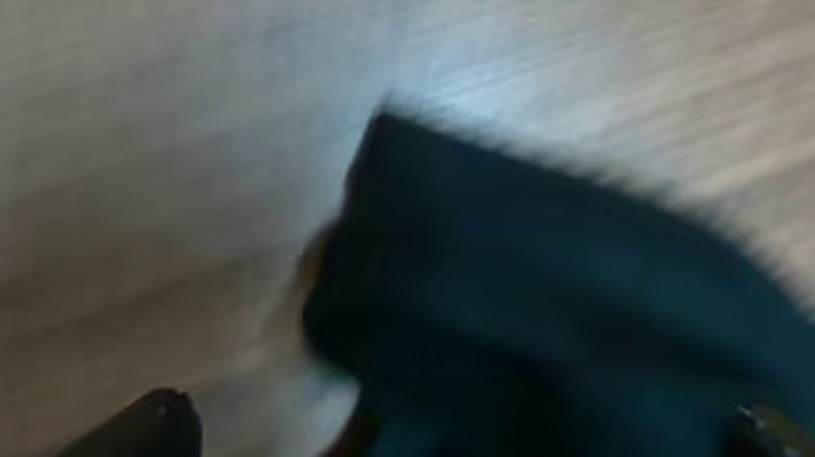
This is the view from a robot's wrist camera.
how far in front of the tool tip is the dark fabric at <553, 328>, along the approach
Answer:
approximately 5 centimeters
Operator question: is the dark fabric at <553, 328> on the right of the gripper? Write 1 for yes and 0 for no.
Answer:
1
